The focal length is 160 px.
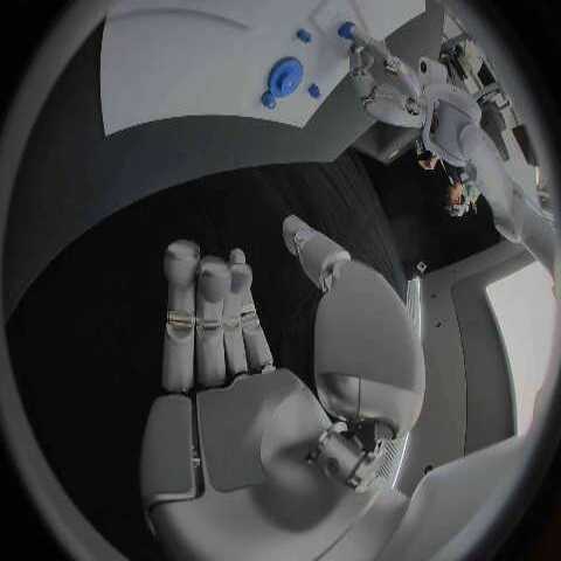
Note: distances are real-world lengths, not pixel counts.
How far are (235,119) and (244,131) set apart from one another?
0.04m

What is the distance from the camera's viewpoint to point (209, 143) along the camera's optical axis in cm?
22.6

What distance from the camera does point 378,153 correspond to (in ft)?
3.52

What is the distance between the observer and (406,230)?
243.3 centimetres

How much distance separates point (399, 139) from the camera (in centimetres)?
91.0

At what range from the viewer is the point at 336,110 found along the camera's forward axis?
1.059 ft

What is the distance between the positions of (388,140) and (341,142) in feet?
3.16

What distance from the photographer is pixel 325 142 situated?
1.569 ft

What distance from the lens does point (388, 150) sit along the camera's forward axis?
1.03m

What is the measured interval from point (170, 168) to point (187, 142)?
0.171 feet

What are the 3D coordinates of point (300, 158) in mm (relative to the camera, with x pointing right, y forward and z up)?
(91, 503, 353)

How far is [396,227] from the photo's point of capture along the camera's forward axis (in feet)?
8.18

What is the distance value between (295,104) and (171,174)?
10.35 inches

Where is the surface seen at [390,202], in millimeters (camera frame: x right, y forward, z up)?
(2165, 2370, 1166)

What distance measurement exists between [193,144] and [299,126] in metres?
0.26

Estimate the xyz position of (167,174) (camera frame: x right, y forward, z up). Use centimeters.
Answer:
(-19.2, 21.8, 15.0)

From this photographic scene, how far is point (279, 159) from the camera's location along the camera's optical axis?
0.43m
